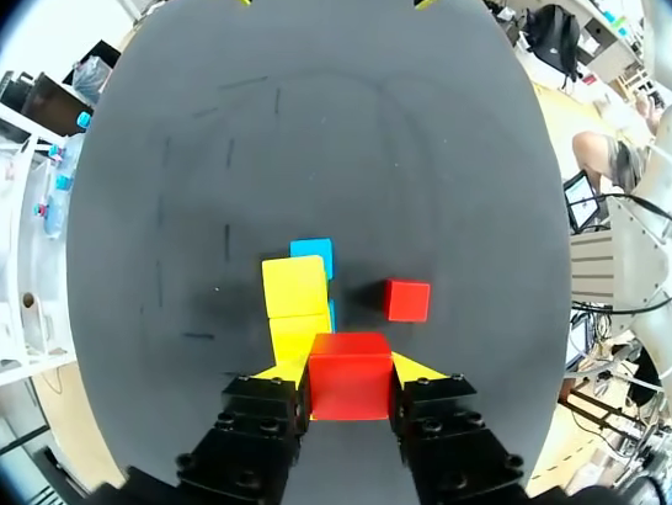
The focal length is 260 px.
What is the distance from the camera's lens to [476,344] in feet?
0.70

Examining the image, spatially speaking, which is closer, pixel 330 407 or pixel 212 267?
pixel 330 407

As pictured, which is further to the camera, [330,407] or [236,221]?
[236,221]

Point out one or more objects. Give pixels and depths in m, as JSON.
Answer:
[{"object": "red cube", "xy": [350, 376], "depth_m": 0.086}]

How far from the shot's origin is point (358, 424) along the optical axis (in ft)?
0.69

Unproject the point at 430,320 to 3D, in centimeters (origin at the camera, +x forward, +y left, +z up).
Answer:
(21.6, -8.4, -6.1)

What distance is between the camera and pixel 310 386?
0.288 ft

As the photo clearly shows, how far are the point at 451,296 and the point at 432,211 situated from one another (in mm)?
80

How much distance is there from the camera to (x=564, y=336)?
0.21 m

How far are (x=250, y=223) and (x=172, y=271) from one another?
96 millimetres

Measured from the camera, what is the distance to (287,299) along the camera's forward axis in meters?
0.13

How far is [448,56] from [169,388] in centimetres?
51.5

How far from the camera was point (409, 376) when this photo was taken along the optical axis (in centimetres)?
8.0

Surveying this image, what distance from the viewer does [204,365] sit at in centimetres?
21.3

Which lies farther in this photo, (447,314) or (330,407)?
(447,314)

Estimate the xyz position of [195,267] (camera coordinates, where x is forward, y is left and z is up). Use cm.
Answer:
(21.9, 13.4, -1.4)

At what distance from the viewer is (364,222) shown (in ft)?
0.73

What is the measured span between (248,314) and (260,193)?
10.8 centimetres
